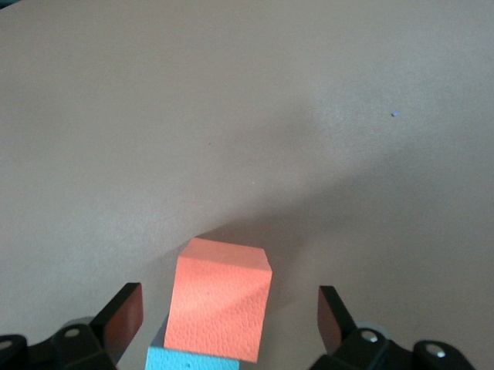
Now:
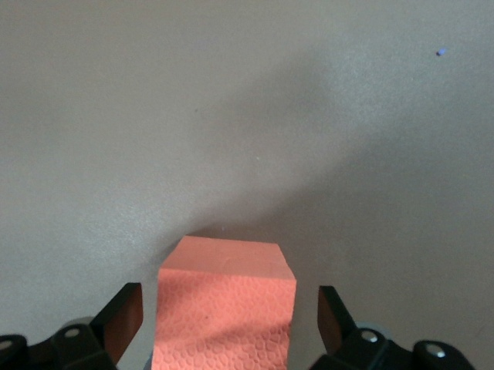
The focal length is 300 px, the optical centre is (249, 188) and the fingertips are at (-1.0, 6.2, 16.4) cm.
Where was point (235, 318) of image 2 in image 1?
[227, 295]
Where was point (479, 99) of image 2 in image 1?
[422, 150]
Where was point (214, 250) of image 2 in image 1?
[216, 248]
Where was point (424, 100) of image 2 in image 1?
[381, 148]
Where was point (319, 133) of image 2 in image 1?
[300, 167]
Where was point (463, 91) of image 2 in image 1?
[410, 143]
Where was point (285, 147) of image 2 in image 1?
[274, 176]
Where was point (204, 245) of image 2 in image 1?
[208, 245]
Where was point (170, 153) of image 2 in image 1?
[186, 173]
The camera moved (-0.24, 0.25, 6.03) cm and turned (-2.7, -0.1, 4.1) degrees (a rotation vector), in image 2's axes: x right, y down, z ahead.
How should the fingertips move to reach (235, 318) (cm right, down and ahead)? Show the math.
In image 1: (227, 295)
Lens distortion: small
Without the rotation = (227, 295) rotated by (2.7, 0.1, -4.1) degrees = (235, 281)
Disparity in y = 281 - 318 = -37 px
Pixels from centre = 281 - 188 = 93 px
Depth = (focal length × move down - pixels from centre × move ahead) / disparity = (300 × 0.25 - 93 × 6.03) / (-37) = (75 - 560.79) / (-37) = -485.79 / (-37) = 13.1 cm
Right of the camera = (x - centre x) × depth / focal length = (235 - 249) × 13.1 / 300 = -0.6 cm
Down from the camera = (y - centre y) × depth / focal length = (318 - 188) × 13.1 / 300 = 5.7 cm
Offset = (right, down, depth) - fingertips = (-0.6, 5.7, 13.1) - (-1.0, 6.2, 16.4) = (0.4, -0.5, -3.3) cm
Would closing now pinch that exact spot? maybe
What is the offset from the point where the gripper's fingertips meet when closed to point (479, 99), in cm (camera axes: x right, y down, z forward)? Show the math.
In image 1: (422, 150)
Lens distortion: small
Without the rotation = (422, 150) rotated by (2.7, 0.1, -4.1) degrees = (420, 123)
Disparity in x = 420 - 479 = -59 px
Pixels from centre = 420 - 249 = 171 px
Depth = (focal length × move right - pixels from centre × move ahead) / disparity = (300 × (-0.24) - 171 × 6.03) / (-59) = (-72 - 1031.13) / (-59) = -1103.13 / (-59) = 18.7 cm
Right of the camera ≈ 14.5 cm
Down from the camera ≈ -5.6 cm
Offset = (right, down, depth) - fingertips = (14.5, -5.6, 18.7) - (-1.0, 6.2, 16.4) = (15.5, -11.8, 2.3) cm
Would closing now pinch that exact spot? no
